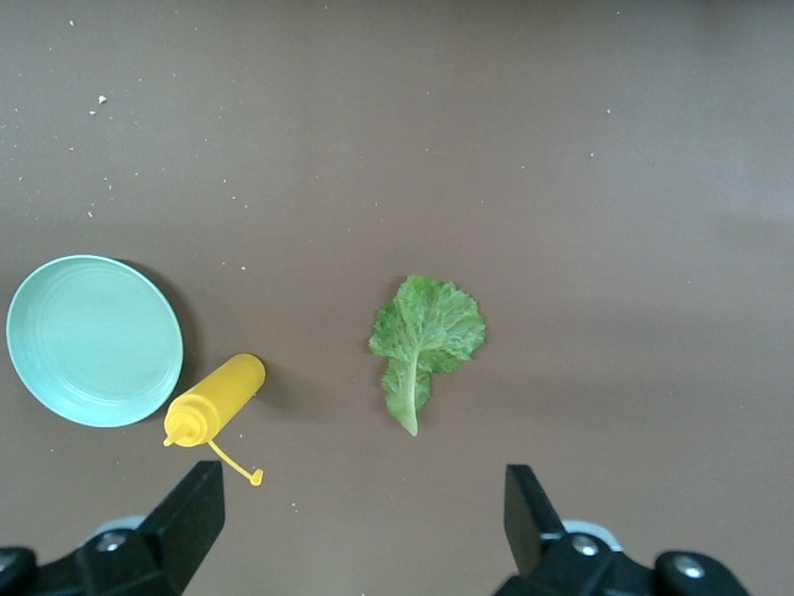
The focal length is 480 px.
Relative to the end effector, the leaf at pixel (431,325) falls on the right.
Relative to the end effector, the yellow squeeze bottle falls on the left.
The estimated depth of the yellow squeeze bottle from the camera is 16.2 in.
